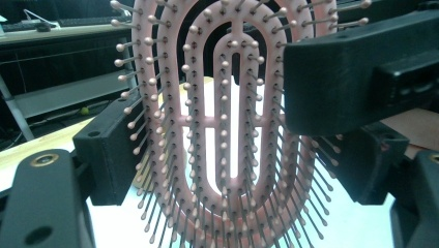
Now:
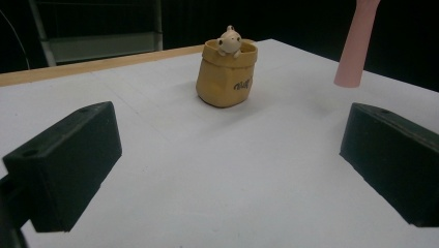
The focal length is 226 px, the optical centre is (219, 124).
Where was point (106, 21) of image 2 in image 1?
[74, 68]
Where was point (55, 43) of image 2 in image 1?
[22, 100]
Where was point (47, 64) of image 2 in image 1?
[16, 123]
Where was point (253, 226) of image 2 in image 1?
out of view
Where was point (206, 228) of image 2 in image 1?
out of view
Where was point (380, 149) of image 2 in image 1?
on the gripper
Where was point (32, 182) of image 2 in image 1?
on the gripper
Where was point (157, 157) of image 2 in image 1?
out of view
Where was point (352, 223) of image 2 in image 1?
out of view
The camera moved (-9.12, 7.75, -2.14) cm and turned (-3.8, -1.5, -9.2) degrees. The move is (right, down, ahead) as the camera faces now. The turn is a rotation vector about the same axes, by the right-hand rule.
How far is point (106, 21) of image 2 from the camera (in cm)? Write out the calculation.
In image 1: (74, 68)
Lens distortion: small
Without the rotation = (74, 68) rotated by (3.8, 1.5, 9.2) degrees = (91, 31)
Parallax in x = 91 − 106 = -15 px
Pixels from centre = 91 − 219 = -128 px
Depth = (focal length × move right − pixels from centre × move ahead) / parallax = (226 × (-9.12) − (-128) × (-2.14)) / (-15) = (-2061.12 − 273.92) / (-15) = -2335.04 / (-15) = 155.7 cm
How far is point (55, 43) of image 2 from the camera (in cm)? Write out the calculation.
In image 1: (22, 100)
Lens distortion: small
Without the rotation = (22, 100) rotated by (3.8, 1.5, 9.2) degrees = (37, 55)
Parallax in x = 37 − 55 = -18 px
Pixels from centre = 37 − 219 = -182 px
Depth = (focal length × move right − pixels from centre × move ahead) / parallax = (226 × (-9.12) − (-182) × (-2.14)) / (-18) = (-2061.12 − 389.48) / (-18) = -2450.6 / (-18) = 136.1 cm
